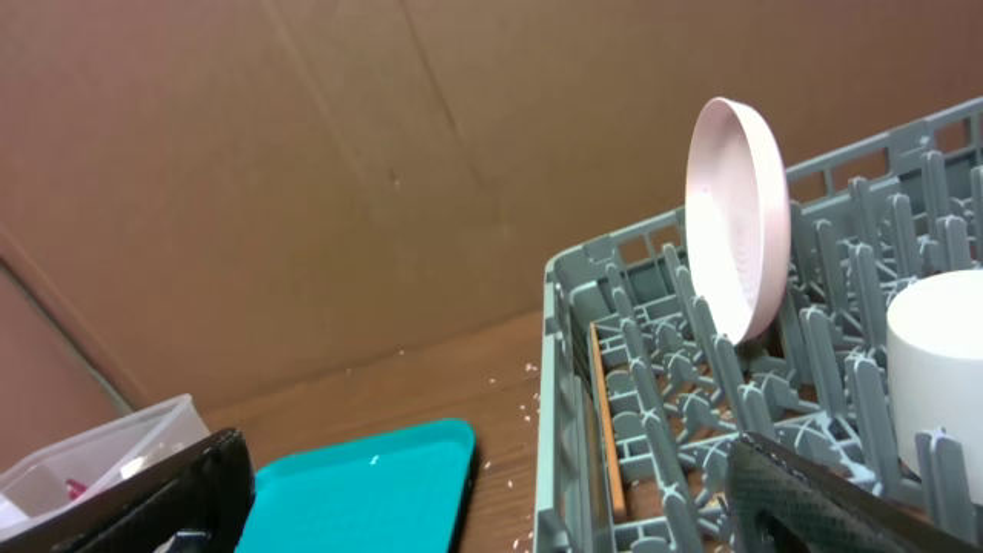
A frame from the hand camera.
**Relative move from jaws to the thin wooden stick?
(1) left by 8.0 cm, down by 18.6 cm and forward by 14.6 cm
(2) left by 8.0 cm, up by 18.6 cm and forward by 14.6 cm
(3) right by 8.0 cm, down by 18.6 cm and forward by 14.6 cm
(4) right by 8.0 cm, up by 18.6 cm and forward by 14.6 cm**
(3) right by 8.0 cm, down by 18.6 cm and forward by 14.6 cm

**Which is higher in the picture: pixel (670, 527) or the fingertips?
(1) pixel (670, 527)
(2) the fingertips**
(2) the fingertips

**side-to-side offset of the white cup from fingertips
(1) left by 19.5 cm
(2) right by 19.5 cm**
(2) right by 19.5 cm

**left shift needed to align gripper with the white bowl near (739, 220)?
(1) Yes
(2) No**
(2) No

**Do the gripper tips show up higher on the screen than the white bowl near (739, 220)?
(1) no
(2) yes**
(1) no

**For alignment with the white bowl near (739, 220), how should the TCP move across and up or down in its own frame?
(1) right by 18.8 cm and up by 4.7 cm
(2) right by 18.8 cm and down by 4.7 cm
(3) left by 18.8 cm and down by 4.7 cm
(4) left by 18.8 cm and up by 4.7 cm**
(2) right by 18.8 cm and down by 4.7 cm

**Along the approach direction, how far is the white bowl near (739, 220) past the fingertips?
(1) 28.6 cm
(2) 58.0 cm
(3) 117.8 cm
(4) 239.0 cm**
(1) 28.6 cm

